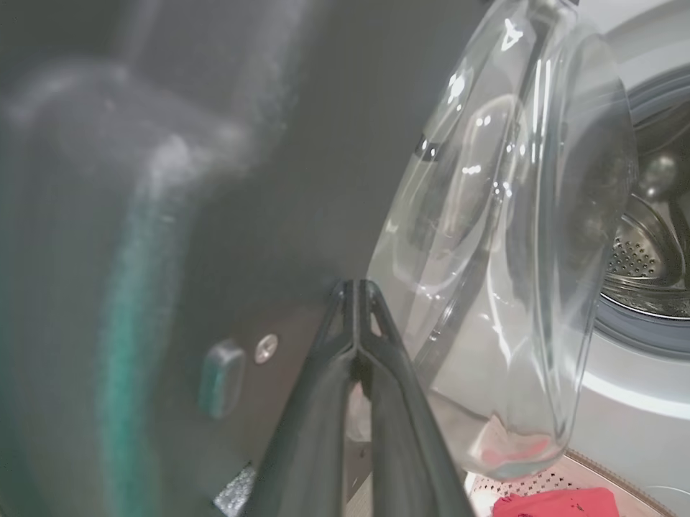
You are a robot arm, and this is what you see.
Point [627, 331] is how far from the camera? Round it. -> 44 cm
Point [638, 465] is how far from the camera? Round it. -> 48 cm
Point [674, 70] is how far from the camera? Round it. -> 31 cm
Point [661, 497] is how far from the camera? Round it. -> 47 cm
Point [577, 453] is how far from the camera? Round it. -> 52 cm
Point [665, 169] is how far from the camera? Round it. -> 59 cm
